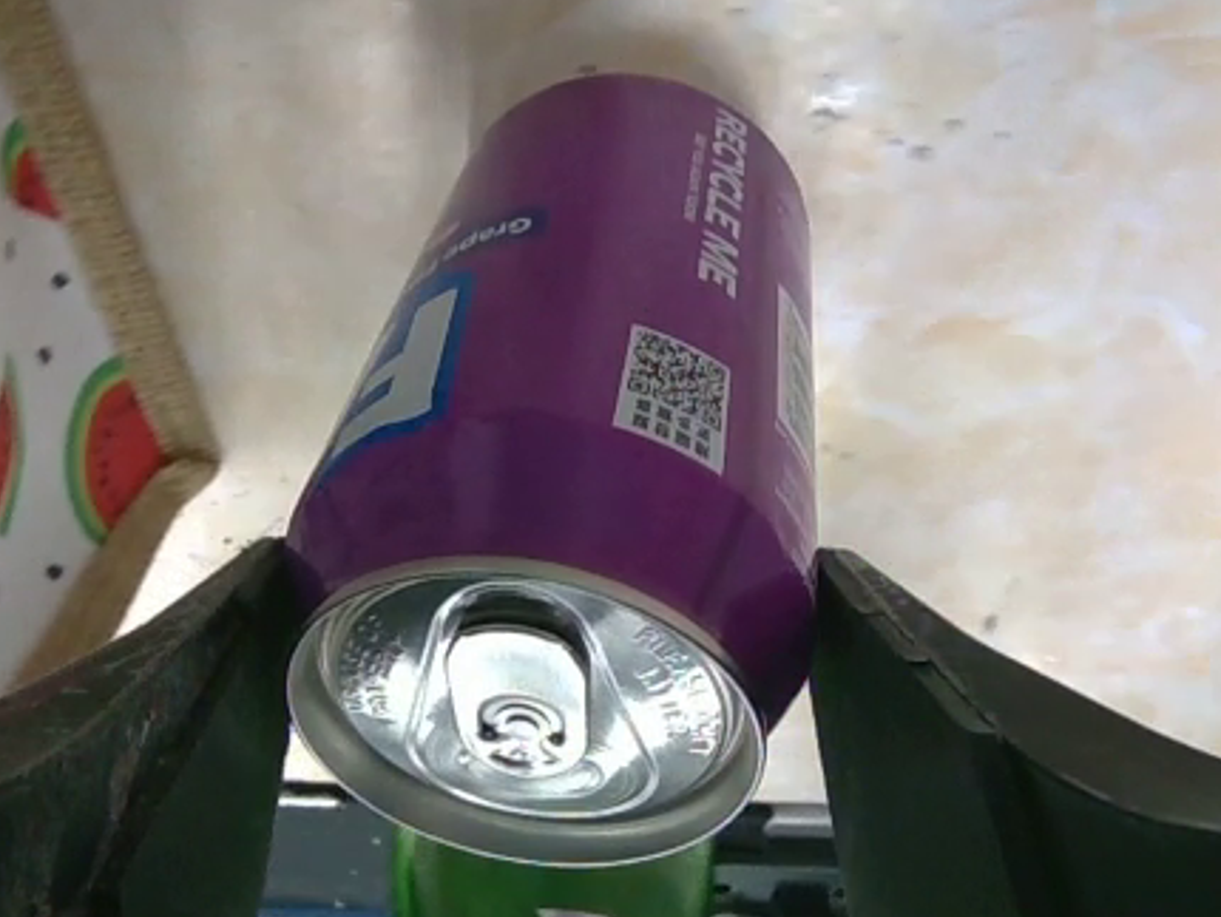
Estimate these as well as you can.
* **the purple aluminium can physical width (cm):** 6.1
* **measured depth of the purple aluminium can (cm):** 11.3
